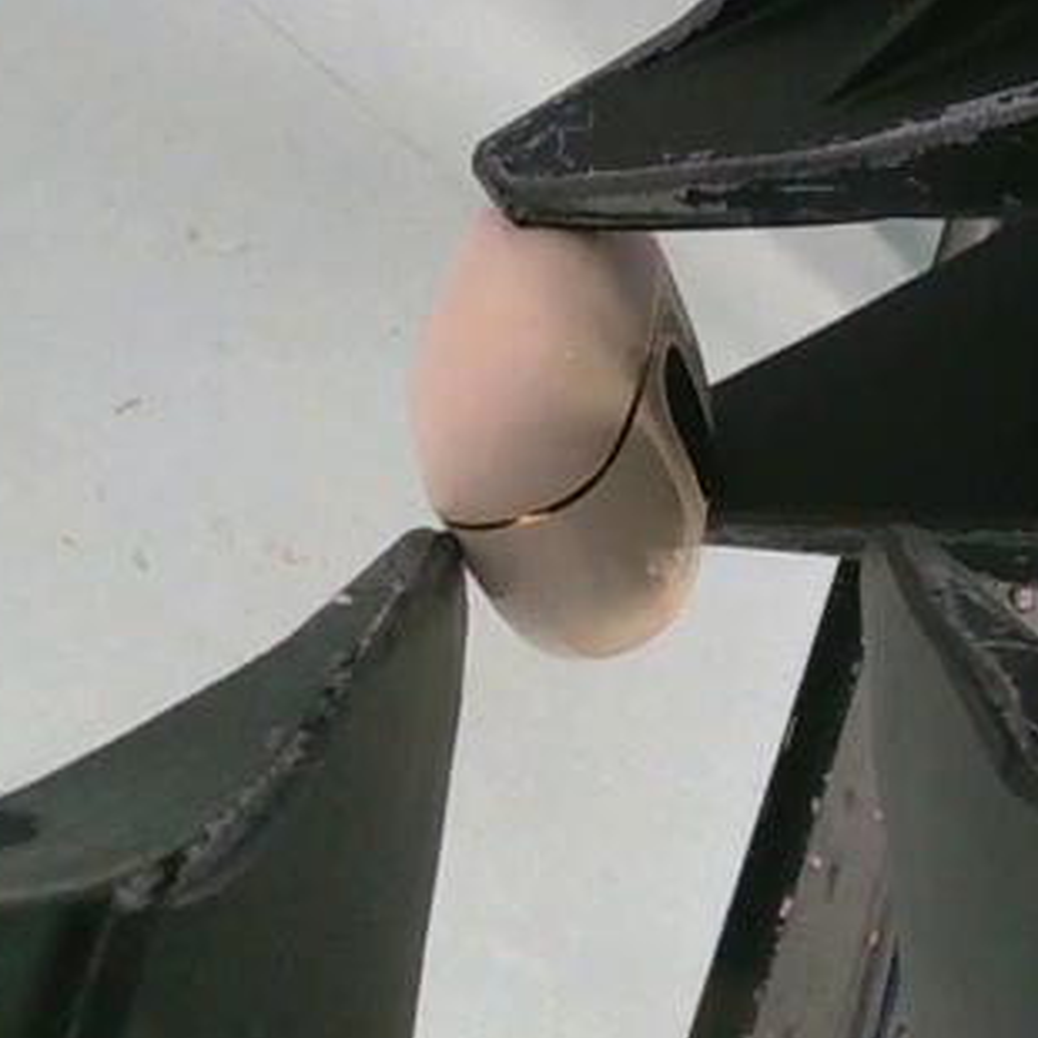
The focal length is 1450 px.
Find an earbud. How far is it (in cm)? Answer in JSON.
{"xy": [560, 416], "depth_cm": 14.2}
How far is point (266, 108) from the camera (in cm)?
39.6
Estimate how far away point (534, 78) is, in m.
0.47
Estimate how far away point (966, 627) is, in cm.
10.8
